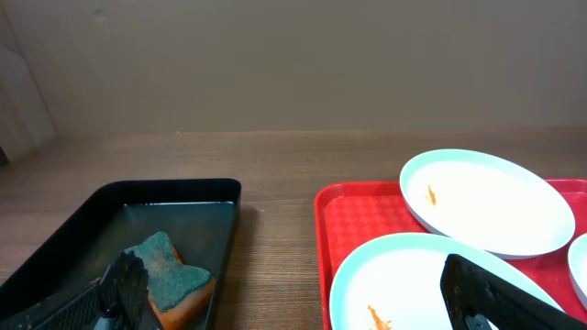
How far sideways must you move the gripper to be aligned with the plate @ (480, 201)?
right: 9.5 inches

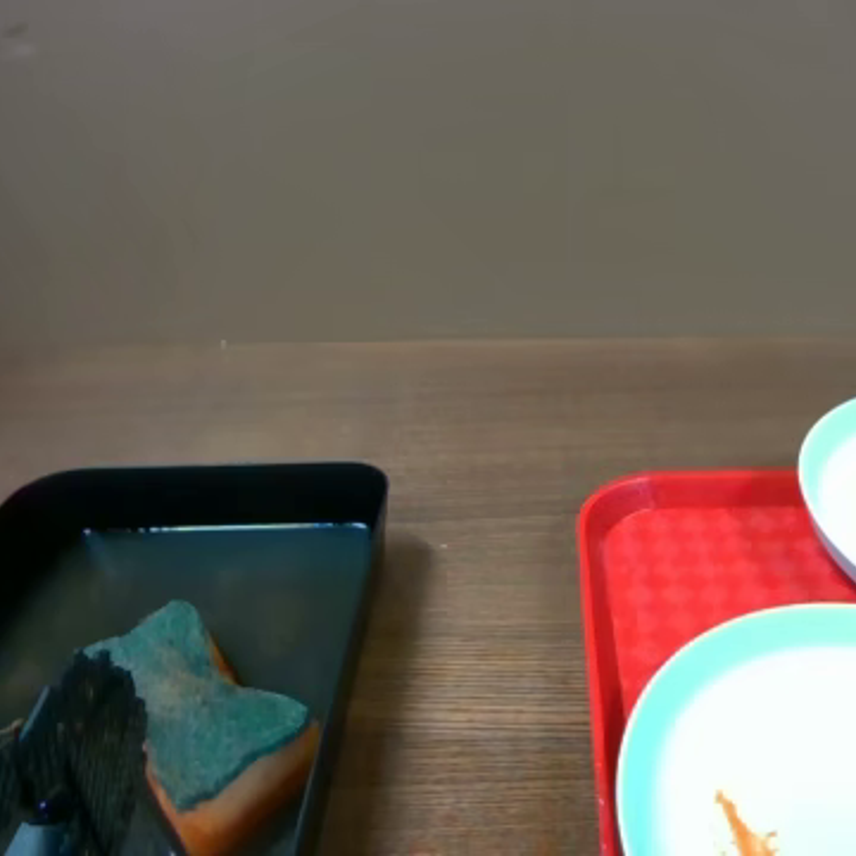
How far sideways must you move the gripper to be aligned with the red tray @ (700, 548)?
right: 3.4 inches

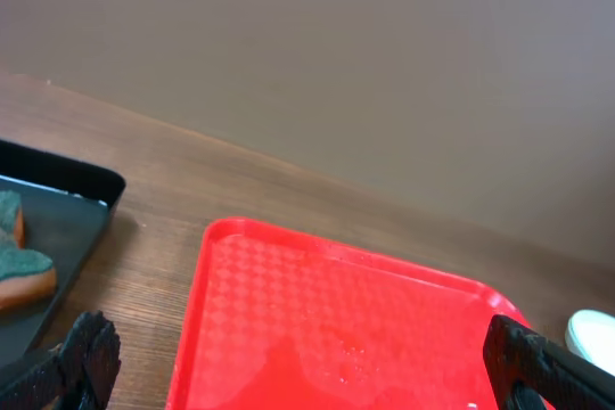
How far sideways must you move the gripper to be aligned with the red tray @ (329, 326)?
right: 1.1 inches

